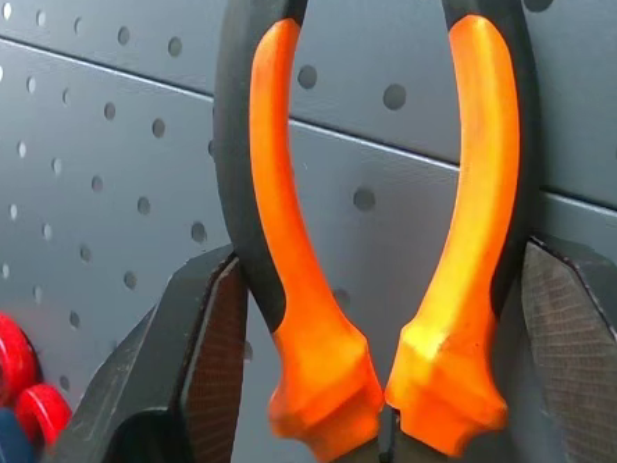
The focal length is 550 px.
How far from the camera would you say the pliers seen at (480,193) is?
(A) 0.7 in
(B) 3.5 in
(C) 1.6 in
(B) 3.5 in
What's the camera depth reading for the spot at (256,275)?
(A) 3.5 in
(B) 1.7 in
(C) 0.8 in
(A) 3.5 in
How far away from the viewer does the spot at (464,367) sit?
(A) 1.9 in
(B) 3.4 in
(B) 3.4 in
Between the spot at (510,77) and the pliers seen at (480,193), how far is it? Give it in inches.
0.8 in
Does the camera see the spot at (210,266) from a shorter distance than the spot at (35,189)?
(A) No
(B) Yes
(B) Yes
